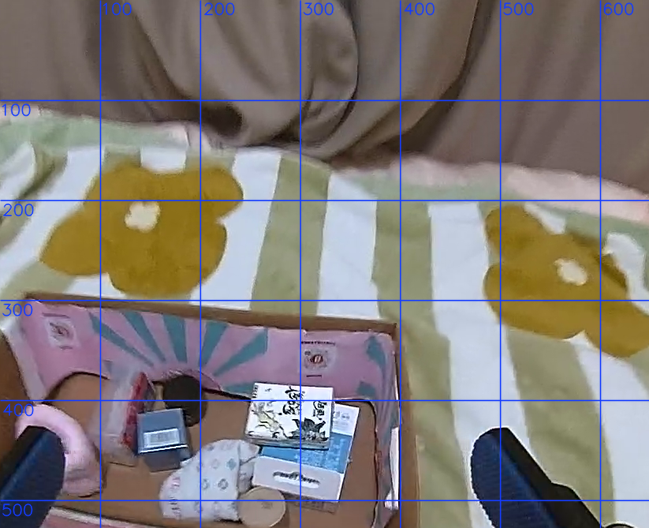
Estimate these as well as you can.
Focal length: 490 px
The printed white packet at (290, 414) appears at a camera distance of 32.9 cm.
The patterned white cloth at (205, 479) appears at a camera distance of 29.7 cm.
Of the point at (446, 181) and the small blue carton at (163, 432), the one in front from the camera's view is the small blue carton at (163, 432).
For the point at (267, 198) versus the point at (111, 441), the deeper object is the point at (267, 198).
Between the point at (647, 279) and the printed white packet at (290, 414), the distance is 53.9 cm.
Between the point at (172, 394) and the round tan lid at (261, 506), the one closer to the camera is the round tan lid at (261, 506).
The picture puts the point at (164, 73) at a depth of 74.6 cm.
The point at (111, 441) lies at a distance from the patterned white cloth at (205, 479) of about 8.2 cm.
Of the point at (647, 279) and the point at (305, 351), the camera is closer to the point at (305, 351).
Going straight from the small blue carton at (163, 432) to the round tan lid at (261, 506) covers 9.3 cm.
